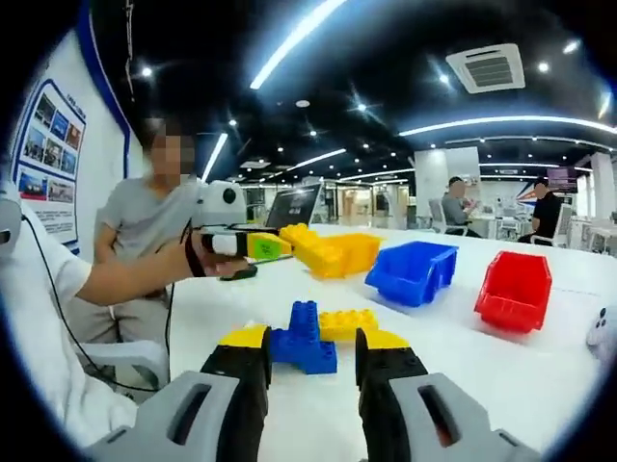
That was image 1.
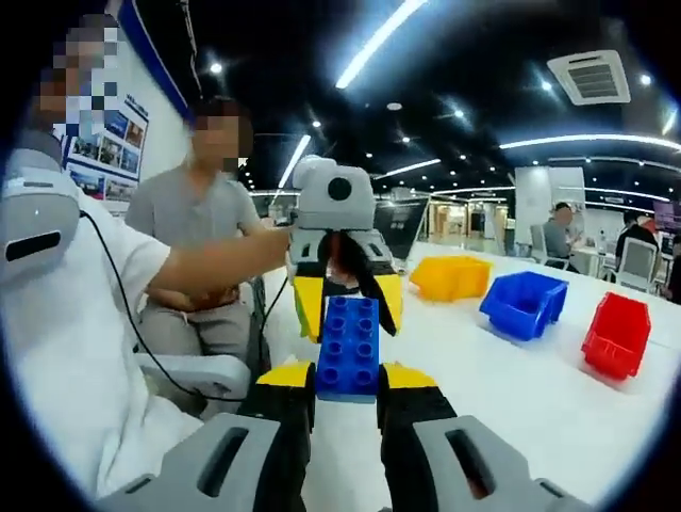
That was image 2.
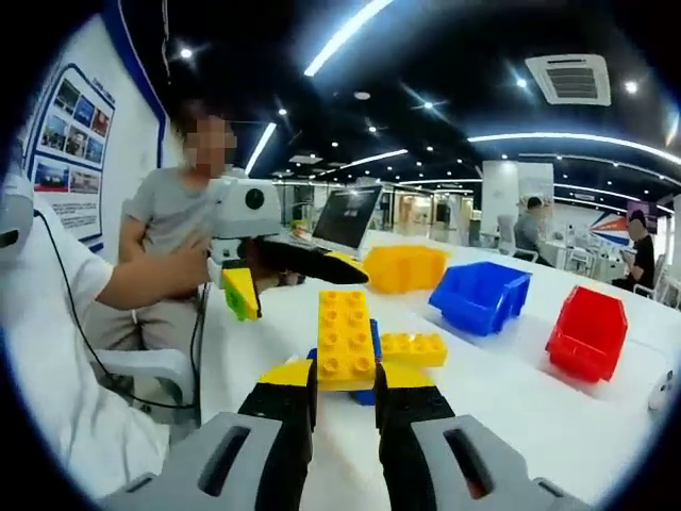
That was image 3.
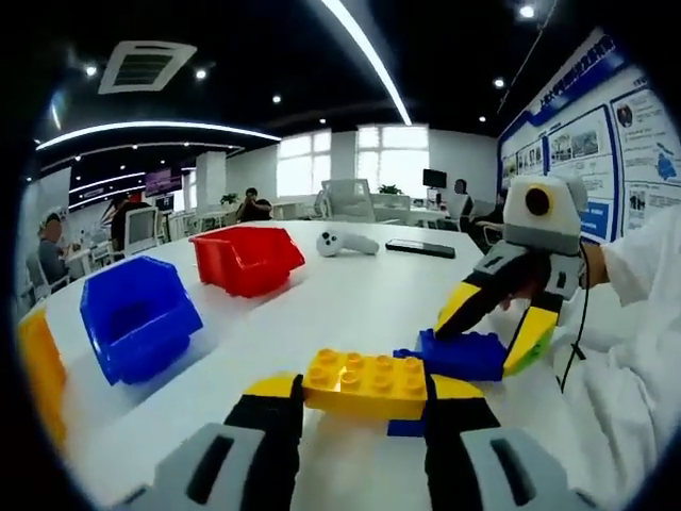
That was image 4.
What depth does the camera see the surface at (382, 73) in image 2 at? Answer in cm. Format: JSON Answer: {"estimate_cm": 196.6}
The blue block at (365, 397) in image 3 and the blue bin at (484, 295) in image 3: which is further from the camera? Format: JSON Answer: {"estimate": "blue bin"}
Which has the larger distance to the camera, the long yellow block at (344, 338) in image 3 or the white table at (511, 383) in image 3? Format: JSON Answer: {"estimate": "white table"}
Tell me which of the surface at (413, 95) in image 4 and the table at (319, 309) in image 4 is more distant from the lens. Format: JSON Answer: {"estimate": "surface at (413, 95) in image 4"}
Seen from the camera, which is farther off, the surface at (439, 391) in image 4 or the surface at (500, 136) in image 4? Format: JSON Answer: {"estimate": "surface at (500, 136) in image 4"}
